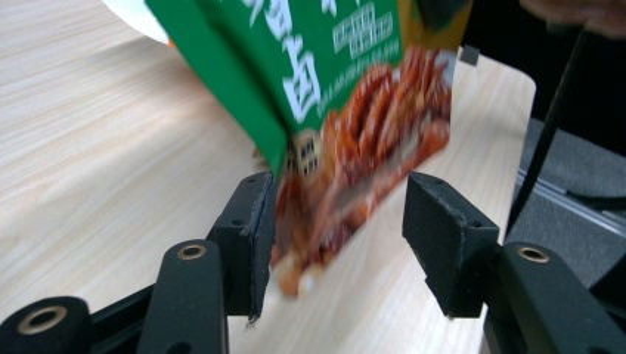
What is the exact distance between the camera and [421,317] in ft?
0.59

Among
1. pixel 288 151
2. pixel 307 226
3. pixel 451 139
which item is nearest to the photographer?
pixel 288 151

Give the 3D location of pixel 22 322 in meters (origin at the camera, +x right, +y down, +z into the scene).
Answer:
(-0.045, 0.023, 0.050)

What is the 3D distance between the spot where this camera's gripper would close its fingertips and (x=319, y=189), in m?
0.03

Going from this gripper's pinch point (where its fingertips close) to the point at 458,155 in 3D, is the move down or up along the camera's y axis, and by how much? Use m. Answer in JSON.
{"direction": "up", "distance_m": 0.026}

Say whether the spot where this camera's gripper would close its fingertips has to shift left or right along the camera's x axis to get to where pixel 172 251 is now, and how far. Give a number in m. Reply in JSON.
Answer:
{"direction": "left", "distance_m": 0.039}

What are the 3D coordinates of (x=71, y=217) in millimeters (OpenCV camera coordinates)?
(-139, 23, 183)

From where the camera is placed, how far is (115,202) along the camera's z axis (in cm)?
19.4

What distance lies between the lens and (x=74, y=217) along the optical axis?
0.18m

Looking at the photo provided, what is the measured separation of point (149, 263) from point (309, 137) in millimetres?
115

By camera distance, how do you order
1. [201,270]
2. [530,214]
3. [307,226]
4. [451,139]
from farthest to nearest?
[530,214] → [451,139] → [307,226] → [201,270]

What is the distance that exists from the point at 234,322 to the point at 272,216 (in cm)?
9.4

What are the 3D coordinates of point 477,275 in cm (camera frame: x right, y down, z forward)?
(3.9, 2.3, 7.6)

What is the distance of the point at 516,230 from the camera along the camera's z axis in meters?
1.04

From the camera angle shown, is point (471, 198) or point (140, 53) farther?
point (140, 53)

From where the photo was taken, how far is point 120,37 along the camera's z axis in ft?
1.00

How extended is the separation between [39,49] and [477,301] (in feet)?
1.20

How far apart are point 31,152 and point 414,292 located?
0.844 ft

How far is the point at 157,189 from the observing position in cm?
20.4

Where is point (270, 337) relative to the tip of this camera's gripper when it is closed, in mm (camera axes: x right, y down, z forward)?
(-31, 73, 46)

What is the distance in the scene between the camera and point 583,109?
1.15m

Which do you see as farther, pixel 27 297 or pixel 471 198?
pixel 471 198

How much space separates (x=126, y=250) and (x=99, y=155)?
0.08 m

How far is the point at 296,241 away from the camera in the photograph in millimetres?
157

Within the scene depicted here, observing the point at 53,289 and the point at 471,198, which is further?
the point at 471,198

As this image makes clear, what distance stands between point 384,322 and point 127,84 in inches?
10.34

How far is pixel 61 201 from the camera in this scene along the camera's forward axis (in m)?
0.19
